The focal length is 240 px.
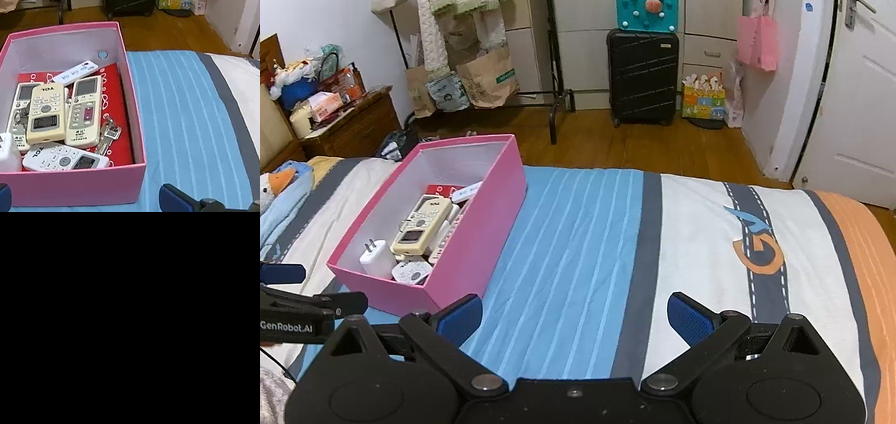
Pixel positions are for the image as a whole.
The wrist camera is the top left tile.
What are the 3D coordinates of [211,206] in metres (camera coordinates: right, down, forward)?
(0.036, 0.040, 0.091)

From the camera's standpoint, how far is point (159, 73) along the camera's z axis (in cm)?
50.8

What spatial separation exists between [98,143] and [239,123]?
0.871 ft

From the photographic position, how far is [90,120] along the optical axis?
365mm

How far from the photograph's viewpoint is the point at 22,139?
0.348 metres

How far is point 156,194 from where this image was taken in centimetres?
32.2

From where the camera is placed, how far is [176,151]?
37.3 centimetres

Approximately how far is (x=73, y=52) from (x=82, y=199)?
287 mm

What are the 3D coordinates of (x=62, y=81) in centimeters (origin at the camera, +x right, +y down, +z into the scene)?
(-12.3, -4.6, 43.0)

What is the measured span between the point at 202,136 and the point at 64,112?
229mm

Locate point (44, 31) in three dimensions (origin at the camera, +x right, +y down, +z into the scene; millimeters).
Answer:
(-152, -142, 413)

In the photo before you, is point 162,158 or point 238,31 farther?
point 238,31

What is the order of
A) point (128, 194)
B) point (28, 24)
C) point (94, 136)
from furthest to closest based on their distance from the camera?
point (28, 24) > point (94, 136) > point (128, 194)

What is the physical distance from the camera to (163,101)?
44.8cm

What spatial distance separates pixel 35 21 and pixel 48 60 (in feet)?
4.248

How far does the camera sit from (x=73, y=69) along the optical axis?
45.7cm

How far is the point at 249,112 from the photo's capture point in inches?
17.25

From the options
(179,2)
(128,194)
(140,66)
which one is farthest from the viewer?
(179,2)

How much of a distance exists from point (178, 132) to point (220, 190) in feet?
0.397

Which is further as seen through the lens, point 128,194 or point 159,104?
point 159,104

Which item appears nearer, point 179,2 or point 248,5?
point 248,5

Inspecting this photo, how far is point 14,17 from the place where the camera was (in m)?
1.584

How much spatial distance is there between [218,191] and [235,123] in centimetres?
14.4
